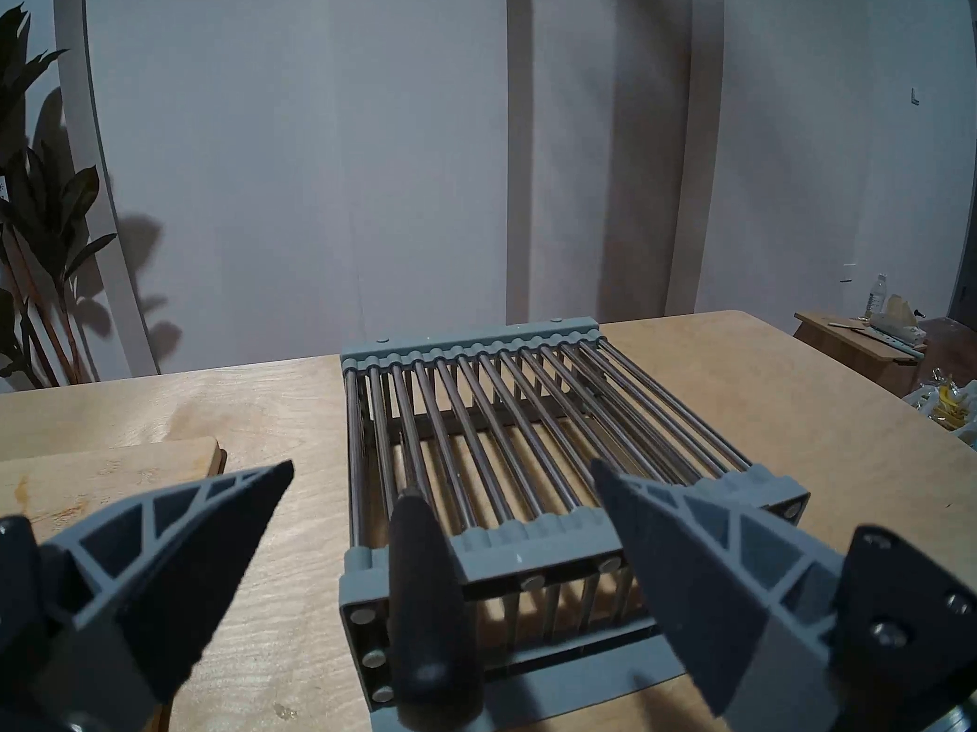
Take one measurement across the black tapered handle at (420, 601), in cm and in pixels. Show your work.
Real span: about 2.0 cm
Edge pixels: (388, 602), (465, 600)
Span in the image = sqrt((465 - 388)^2 + (602 - 600)^2) = 77 px
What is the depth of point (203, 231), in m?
1.485
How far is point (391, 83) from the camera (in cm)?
125.2
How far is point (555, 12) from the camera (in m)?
1.412
